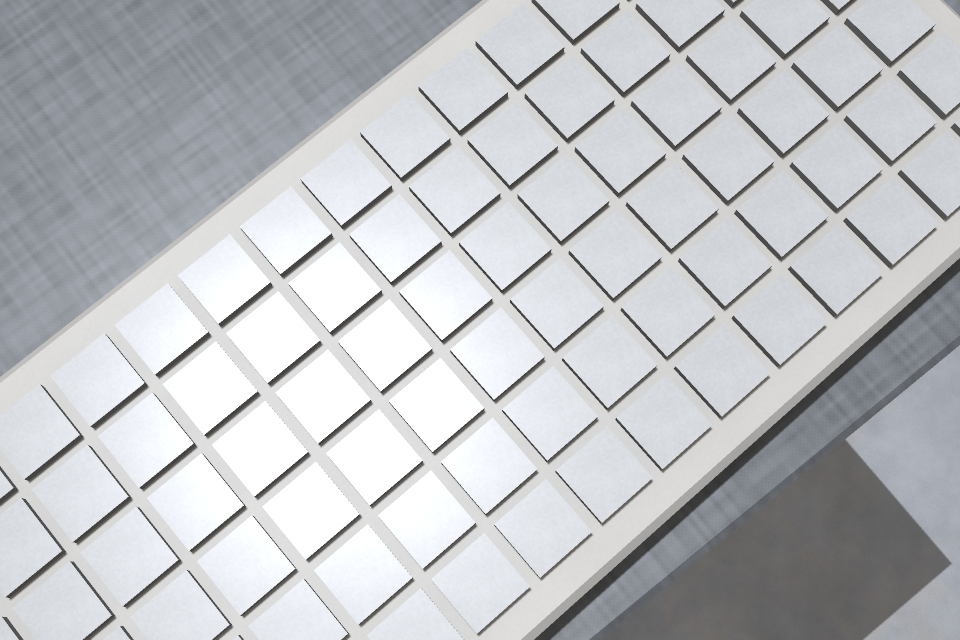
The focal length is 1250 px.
### Based on this photo, what's the distance between the keyboard at 483,324 and the point at 165,541?
roughly 9.0 cm

### distance camera the keyboard at 483,324
roughly 30.0 cm

### Give the depth of the point at 165,541 relative to the camera.
roughly 28.9 cm

### Would you say the point at 155,401 lies more than 50 cm from where the camera is?
no

